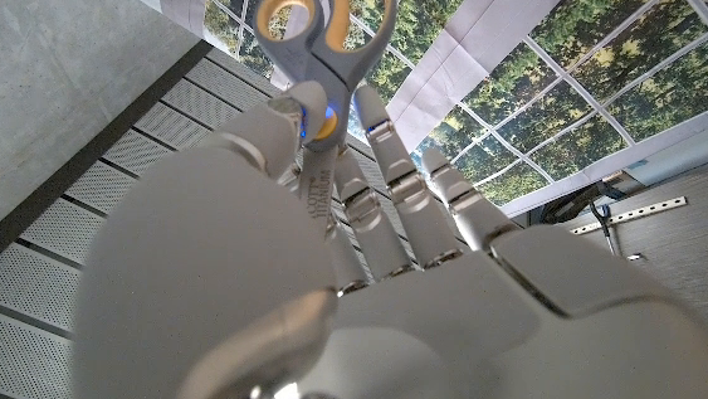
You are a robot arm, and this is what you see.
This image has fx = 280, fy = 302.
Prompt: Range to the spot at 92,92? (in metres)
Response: 1.230 metres

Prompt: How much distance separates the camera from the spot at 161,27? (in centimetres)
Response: 142.5 centimetres

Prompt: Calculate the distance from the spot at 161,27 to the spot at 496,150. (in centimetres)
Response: 164.0 centimetres

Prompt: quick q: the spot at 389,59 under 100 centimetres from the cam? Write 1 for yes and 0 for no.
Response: 1

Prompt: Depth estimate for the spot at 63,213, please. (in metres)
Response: 1.209 metres

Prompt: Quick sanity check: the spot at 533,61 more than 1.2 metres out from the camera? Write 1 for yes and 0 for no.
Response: 0

